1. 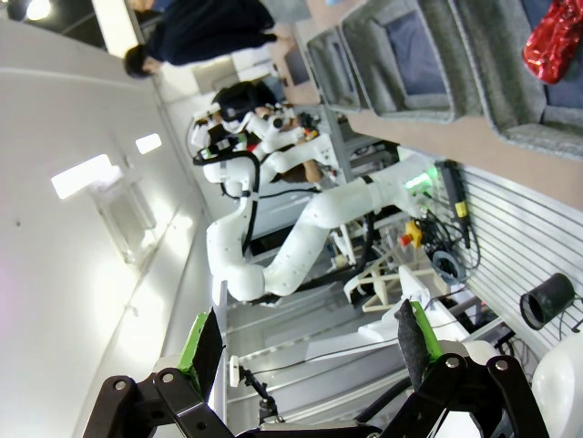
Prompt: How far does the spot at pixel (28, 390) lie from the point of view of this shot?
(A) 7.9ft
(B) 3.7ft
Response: (B) 3.7ft

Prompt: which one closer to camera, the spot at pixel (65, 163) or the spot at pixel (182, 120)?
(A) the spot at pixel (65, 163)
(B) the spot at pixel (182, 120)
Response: (A) the spot at pixel (65, 163)

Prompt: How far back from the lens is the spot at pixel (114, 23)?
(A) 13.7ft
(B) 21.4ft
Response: (A) 13.7ft

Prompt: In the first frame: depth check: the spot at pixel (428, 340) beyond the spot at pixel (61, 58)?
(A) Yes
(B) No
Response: (B) No

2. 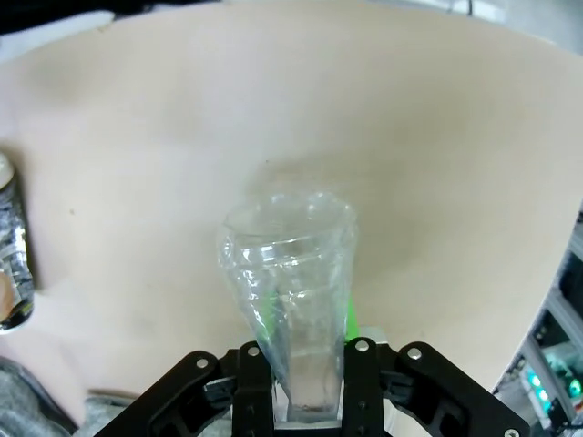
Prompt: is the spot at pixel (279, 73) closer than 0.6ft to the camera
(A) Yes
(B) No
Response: (A) Yes

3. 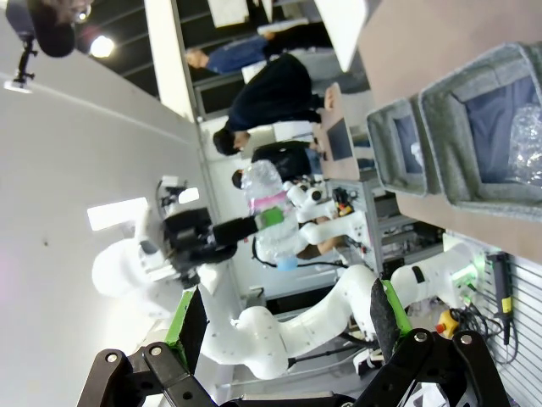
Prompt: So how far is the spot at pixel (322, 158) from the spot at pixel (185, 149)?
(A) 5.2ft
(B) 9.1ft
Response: (B) 9.1ft

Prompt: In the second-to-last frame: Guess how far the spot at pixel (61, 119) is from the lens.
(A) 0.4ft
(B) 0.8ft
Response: (A) 0.4ft

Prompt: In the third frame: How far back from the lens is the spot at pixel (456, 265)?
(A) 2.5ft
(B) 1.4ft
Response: (A) 2.5ft

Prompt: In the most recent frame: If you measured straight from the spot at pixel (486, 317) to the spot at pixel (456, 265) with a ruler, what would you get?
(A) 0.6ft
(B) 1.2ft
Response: (A) 0.6ft

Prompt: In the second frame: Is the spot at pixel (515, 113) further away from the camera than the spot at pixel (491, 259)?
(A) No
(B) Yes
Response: (A) No

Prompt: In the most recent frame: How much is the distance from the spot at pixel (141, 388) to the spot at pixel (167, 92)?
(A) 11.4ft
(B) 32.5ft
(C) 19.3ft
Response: (C) 19.3ft

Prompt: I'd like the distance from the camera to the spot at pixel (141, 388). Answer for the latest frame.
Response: 0.3ft

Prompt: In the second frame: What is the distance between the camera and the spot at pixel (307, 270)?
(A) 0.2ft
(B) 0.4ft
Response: (B) 0.4ft

